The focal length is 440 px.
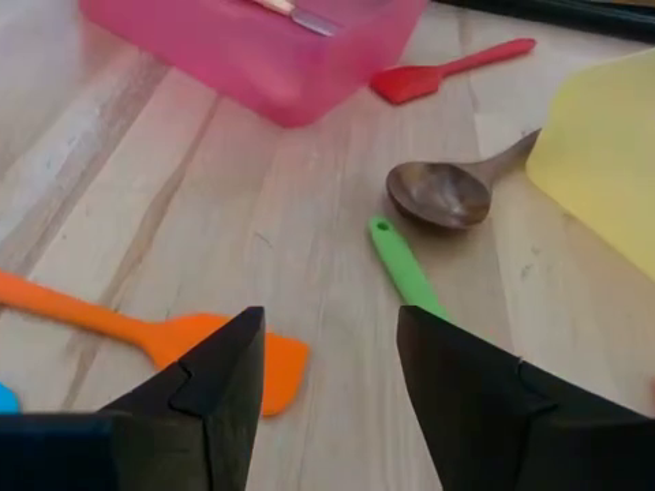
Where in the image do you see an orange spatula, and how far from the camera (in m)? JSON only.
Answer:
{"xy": [53, 307], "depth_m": 0.181}

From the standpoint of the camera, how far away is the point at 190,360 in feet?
0.240

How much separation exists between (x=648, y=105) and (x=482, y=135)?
0.108 m

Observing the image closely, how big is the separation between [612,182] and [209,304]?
0.780 ft

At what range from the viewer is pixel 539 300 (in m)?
0.244

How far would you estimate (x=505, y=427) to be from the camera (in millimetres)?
65

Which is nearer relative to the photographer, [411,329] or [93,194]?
[411,329]

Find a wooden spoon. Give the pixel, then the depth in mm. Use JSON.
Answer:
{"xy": [441, 191], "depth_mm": 266}

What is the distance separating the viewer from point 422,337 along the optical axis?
0.302 feet

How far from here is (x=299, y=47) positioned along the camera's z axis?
264mm

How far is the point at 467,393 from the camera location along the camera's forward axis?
0.075 m

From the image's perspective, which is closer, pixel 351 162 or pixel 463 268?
pixel 463 268

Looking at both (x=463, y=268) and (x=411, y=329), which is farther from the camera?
(x=463, y=268)

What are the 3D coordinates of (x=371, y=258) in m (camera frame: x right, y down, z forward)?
(0.023, 0.007, 0.241)

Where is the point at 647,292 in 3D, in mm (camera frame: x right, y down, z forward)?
(179, 26, 263)

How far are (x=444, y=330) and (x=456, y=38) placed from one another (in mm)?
422

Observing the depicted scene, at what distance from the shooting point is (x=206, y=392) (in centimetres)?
6.3

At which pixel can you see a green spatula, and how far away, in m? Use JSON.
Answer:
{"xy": [403, 266], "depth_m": 0.231}

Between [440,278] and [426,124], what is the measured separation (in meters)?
0.142

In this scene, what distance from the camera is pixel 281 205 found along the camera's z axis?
255 mm
